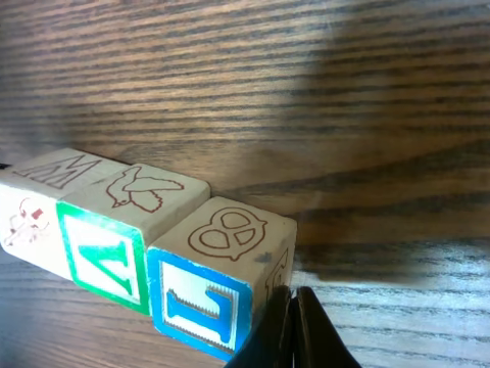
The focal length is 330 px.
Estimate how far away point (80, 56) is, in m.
0.10
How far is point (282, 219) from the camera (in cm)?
10.0
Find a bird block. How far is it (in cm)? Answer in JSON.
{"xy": [121, 211], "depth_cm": 8.7}
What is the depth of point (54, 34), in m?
0.11
